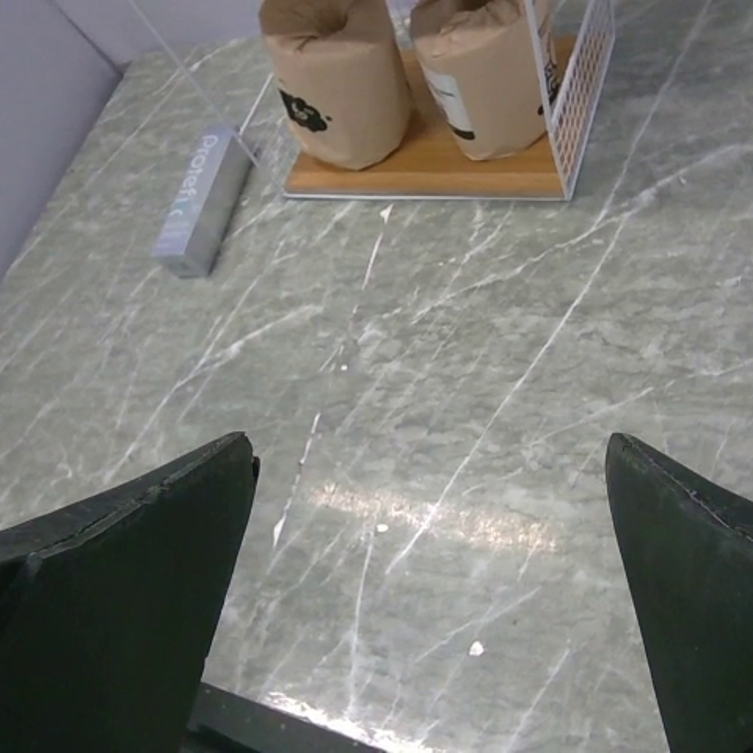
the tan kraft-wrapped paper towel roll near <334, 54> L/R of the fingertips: left
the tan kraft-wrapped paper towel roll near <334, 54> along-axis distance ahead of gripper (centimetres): 43
